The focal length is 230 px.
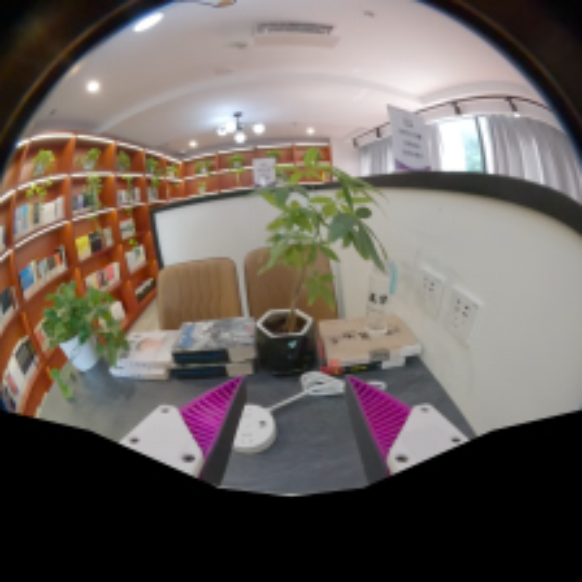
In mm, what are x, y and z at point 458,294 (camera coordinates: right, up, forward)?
(313, -9, 341)

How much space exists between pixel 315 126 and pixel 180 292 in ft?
11.952

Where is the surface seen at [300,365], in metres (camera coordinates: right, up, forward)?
(0.019, -0.168, 0.493)

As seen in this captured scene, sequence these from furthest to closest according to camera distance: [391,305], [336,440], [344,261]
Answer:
[344,261]
[391,305]
[336,440]

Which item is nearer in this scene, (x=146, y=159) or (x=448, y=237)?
(x=448, y=237)

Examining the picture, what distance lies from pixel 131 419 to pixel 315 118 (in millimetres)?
3739

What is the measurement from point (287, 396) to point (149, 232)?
3351 mm

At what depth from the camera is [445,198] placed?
0.341 metres

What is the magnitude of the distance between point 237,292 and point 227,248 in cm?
63.7

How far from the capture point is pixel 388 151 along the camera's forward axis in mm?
2884

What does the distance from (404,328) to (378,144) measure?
385.7cm

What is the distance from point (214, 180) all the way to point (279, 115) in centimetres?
226.0

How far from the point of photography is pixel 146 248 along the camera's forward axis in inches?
113.75

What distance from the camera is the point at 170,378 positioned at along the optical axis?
492mm

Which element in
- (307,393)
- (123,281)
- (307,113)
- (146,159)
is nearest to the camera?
(307,393)

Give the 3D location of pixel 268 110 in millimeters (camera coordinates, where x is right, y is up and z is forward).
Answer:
(-293, 2328, 2235)

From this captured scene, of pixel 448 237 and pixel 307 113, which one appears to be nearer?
pixel 448 237

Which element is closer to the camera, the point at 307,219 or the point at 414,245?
the point at 307,219

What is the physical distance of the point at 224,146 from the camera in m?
3.911

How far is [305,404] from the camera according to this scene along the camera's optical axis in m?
0.421

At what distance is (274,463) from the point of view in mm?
296

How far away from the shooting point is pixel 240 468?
284 mm

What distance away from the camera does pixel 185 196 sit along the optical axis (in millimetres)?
4266
